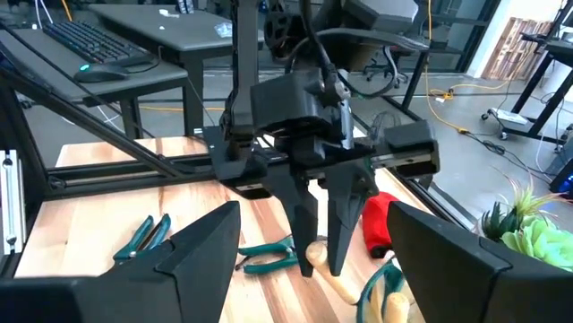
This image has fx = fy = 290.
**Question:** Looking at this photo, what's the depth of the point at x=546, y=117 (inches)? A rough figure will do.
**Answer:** 124 inches

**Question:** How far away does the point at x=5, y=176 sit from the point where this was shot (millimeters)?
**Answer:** 432 millimeters

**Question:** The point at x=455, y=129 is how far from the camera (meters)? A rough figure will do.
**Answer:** 3.39 meters

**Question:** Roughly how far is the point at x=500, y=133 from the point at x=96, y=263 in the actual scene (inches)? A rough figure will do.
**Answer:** 162 inches

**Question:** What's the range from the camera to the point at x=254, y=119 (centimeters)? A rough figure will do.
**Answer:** 21 centimeters

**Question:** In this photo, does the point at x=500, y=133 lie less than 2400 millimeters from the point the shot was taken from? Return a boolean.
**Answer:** False

